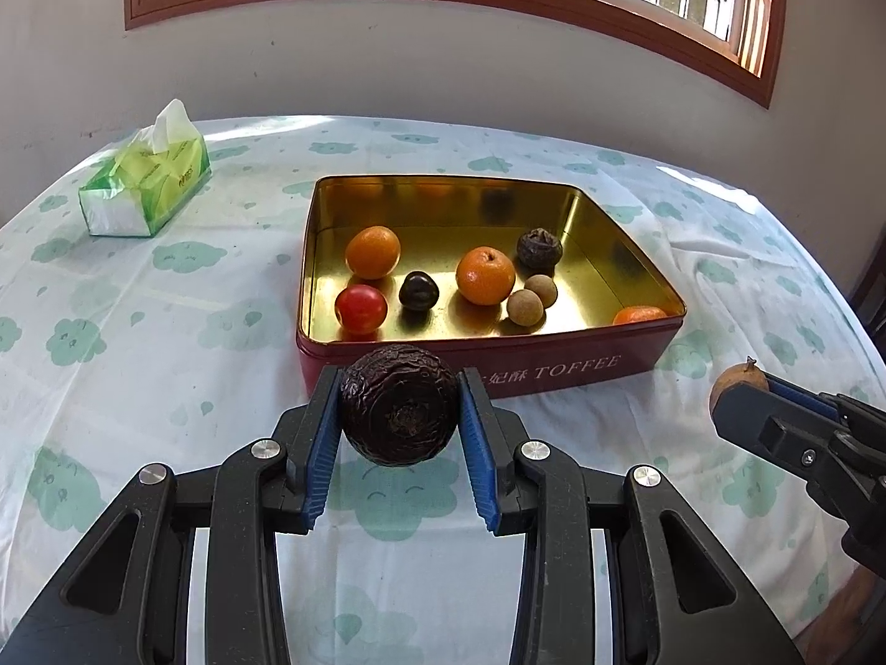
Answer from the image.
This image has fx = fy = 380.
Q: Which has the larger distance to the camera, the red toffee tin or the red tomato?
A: the red tomato
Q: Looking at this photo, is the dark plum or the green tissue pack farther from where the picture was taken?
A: the green tissue pack
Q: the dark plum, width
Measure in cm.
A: 2.5 cm
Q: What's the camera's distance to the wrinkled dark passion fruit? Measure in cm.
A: 10.1 cm
